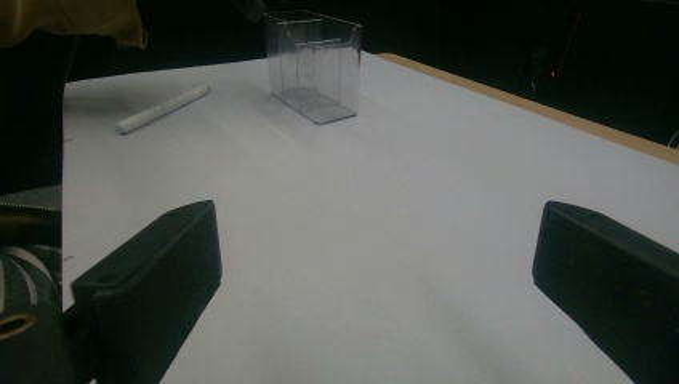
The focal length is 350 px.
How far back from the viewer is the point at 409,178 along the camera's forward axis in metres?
0.313

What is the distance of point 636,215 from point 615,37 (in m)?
1.614

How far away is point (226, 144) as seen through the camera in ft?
1.156

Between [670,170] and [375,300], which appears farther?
[670,170]

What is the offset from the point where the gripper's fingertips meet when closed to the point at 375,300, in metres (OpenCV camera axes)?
(0.012, 0.056, 0.089)

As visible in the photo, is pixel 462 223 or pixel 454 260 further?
pixel 462 223

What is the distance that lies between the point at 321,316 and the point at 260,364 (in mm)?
40

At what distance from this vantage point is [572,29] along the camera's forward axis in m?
1.512

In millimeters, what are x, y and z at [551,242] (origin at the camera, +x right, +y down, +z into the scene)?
(51, 12, 83)

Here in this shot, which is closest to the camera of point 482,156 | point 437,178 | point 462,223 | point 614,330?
point 614,330

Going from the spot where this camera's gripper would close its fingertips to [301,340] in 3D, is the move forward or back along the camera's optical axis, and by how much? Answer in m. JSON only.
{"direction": "forward", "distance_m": 0.066}

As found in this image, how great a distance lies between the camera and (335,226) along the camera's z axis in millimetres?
255

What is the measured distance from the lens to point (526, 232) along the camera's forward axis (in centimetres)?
25.6

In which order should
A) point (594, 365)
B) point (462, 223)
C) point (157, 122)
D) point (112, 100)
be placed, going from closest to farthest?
1. point (594, 365)
2. point (462, 223)
3. point (157, 122)
4. point (112, 100)

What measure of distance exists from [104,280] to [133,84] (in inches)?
20.99

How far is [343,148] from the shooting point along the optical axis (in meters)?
0.356

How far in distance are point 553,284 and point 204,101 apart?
1.486ft

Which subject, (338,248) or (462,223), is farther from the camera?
(462,223)

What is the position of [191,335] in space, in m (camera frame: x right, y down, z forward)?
(-0.075, 0.074, 0.177)

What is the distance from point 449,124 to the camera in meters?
0.416

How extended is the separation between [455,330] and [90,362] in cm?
17.6

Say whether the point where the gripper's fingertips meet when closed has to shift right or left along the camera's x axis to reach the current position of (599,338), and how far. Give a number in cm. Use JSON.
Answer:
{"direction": "right", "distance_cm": 4.6}

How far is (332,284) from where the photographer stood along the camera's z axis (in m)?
0.210

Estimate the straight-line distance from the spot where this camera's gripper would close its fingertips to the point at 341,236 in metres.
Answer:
0.136

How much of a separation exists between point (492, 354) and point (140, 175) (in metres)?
0.294

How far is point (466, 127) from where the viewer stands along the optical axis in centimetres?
41.1

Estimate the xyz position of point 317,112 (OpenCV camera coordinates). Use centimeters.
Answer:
(-2.5, -9.4, 41.6)
